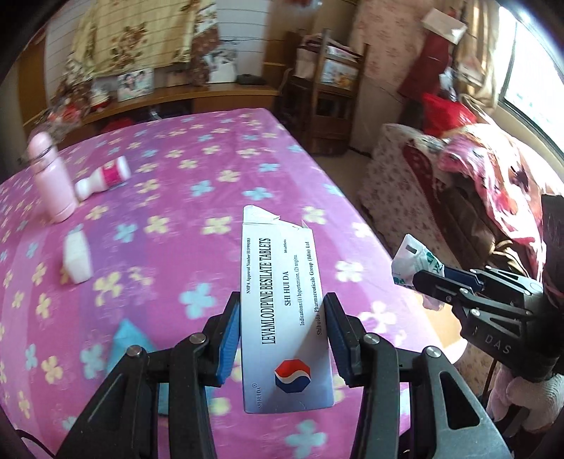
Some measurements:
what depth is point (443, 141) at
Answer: 59.0 centimeters
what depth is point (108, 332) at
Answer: 16.5 centimeters
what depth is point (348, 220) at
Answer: 33.9 centimeters
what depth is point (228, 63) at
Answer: 111.9 centimeters
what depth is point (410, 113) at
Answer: 115.6 centimeters
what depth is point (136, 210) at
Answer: 28.1 centimeters
